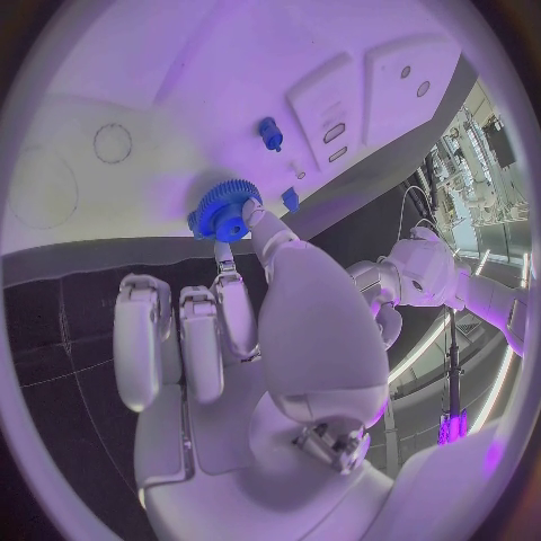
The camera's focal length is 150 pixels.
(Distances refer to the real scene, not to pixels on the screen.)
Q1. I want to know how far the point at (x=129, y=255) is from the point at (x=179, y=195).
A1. 0.102 meters.

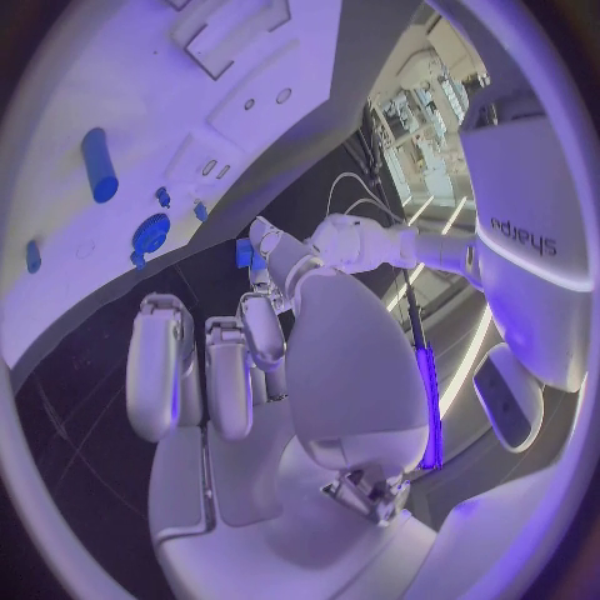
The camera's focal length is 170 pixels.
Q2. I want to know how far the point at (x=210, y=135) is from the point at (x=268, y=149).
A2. 0.152 meters.

